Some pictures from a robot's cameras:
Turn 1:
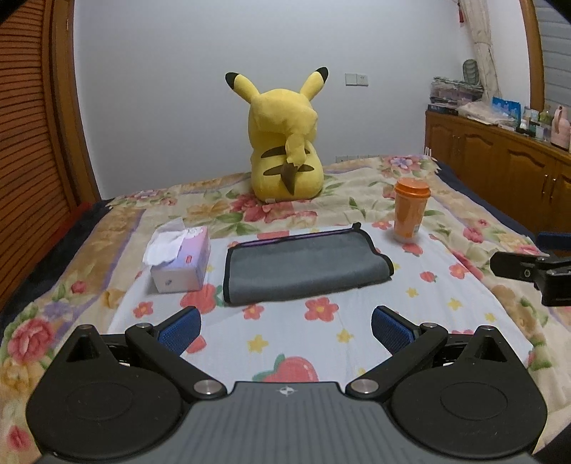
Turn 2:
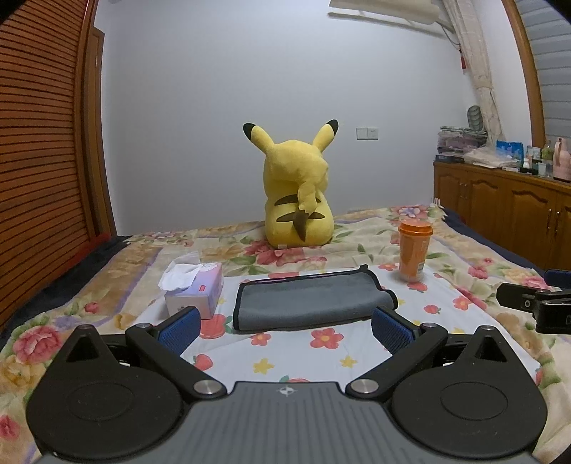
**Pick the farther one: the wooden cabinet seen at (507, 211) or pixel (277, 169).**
wooden cabinet seen at (507, 211)

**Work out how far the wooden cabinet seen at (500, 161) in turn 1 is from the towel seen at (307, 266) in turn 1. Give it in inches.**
55

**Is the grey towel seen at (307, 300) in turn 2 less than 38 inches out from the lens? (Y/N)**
Y.

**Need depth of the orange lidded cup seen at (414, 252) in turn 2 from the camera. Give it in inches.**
21

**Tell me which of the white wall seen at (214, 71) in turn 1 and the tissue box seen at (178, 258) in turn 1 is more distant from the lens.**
white wall

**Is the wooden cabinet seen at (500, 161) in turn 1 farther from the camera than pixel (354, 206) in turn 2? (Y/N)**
N.

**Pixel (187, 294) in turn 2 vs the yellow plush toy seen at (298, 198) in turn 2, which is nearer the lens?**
pixel (187, 294) in turn 2

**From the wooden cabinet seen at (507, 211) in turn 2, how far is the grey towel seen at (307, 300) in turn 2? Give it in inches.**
55

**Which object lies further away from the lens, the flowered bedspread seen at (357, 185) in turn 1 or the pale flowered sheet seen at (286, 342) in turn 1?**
flowered bedspread

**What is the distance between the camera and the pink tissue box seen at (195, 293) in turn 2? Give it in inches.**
18

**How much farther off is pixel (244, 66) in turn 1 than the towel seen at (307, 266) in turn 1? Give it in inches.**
35

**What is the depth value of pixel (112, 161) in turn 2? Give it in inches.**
63

